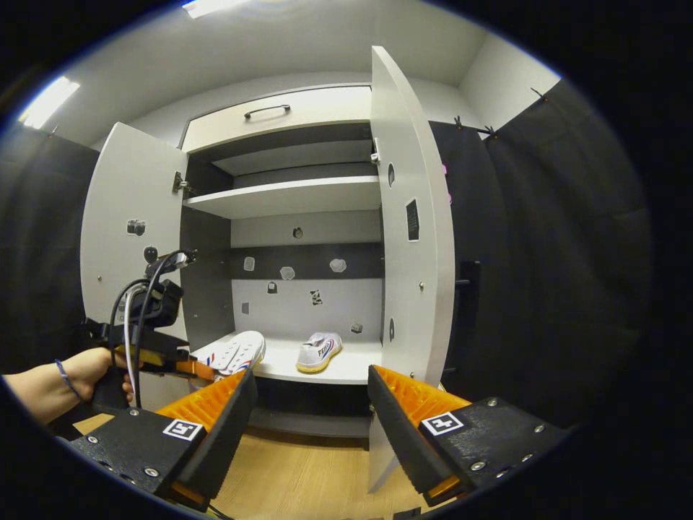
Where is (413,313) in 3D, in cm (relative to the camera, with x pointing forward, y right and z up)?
(22.1, 7.0, -6.0)

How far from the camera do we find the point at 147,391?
27.5 cm

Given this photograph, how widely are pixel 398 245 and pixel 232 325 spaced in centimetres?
70.5

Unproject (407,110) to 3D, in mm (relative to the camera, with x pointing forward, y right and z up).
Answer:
(170, 67, 160)

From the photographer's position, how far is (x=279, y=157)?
0.610 metres

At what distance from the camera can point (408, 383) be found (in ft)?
0.390

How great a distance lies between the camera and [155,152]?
1.085 feet

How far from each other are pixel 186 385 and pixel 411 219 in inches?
26.47

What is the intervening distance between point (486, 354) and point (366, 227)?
816 mm

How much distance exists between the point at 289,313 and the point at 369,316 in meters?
0.270

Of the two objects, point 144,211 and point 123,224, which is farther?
point 144,211

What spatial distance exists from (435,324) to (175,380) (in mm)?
604

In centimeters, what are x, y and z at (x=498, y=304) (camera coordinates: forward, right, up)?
(80.9, 66.3, -20.3)

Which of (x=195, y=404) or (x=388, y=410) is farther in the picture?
(x=388, y=410)

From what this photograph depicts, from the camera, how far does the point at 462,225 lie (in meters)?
0.835

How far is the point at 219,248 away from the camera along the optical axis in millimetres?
662

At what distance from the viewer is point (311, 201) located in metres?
0.589

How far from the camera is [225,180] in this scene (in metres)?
0.667

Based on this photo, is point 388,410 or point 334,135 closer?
point 388,410

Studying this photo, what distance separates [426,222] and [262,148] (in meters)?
0.543

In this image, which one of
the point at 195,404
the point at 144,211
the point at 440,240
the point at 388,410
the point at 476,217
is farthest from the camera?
the point at 476,217

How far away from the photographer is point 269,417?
18.20 inches

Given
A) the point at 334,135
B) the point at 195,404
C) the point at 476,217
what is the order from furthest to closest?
the point at 476,217
the point at 334,135
the point at 195,404
